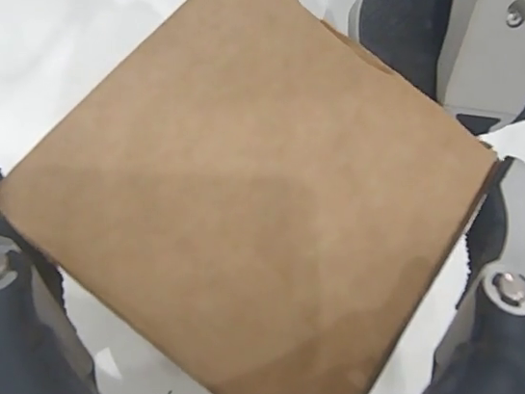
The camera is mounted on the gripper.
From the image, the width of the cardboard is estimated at 8.2 cm.
